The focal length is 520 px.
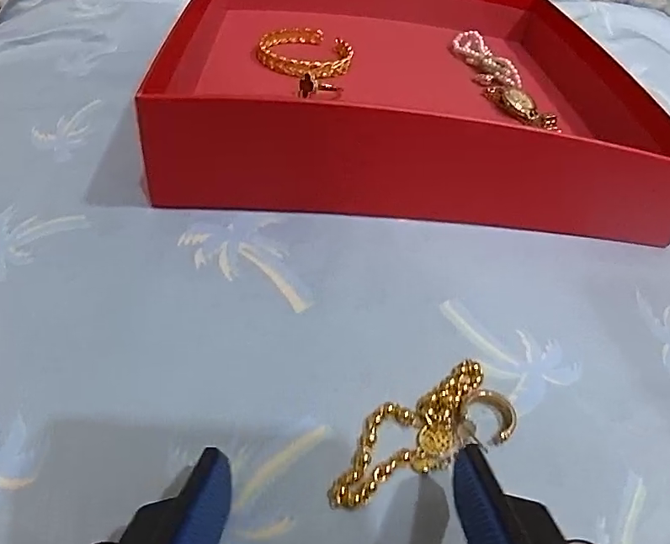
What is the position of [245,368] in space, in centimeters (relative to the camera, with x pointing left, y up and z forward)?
(2.6, -2.8, 14.6)

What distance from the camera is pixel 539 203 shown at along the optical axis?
0.646 ft

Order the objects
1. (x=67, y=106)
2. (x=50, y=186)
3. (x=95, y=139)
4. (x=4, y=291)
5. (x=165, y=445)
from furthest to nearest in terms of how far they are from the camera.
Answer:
1. (x=67, y=106)
2. (x=95, y=139)
3. (x=50, y=186)
4. (x=4, y=291)
5. (x=165, y=445)

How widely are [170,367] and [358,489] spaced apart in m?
0.064

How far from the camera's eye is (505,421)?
0.142 meters

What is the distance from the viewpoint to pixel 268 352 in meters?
0.151

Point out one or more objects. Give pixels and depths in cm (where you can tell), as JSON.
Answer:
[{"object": "watch", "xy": [519, 103], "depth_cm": 27.7}, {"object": "gold chain", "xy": [434, 439]}, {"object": "red tray", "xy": [422, 178], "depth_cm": 18.8}, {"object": "gold bangle", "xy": [303, 51]}, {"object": "pearl bracelet", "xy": [485, 53]}]

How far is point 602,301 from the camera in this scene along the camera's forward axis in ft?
0.606

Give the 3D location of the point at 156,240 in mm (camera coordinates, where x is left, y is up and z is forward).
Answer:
(64, 12, 179)

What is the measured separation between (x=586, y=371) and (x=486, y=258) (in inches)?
2.28

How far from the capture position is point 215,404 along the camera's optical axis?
0.137 meters

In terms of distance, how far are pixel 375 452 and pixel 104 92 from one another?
24.0 cm

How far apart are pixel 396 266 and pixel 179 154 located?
0.086 m

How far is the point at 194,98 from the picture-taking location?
0.158m

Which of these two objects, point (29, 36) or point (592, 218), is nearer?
point (592, 218)

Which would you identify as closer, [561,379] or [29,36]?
[561,379]

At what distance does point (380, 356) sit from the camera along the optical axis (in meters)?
0.154

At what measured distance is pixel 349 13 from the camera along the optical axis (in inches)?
14.05
